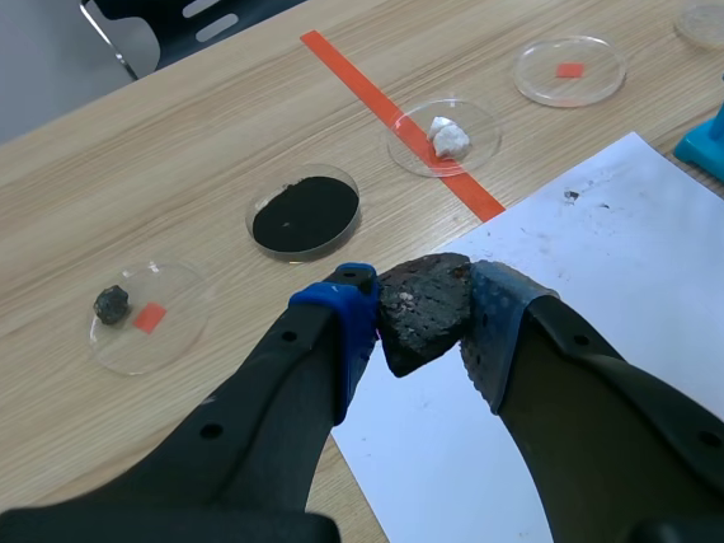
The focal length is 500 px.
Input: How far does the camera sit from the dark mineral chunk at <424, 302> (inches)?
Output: It's roughly 4.7 in from the lens.
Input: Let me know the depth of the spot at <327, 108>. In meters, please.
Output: Estimated at 0.463 m.
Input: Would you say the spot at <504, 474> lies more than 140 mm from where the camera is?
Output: yep
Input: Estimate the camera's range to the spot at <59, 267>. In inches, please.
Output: The camera is 16.1 in from the spot at <59, 267>.
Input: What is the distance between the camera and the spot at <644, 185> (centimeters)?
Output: Maybe 34.6 cm.
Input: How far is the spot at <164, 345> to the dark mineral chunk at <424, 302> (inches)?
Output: About 10.9 in.
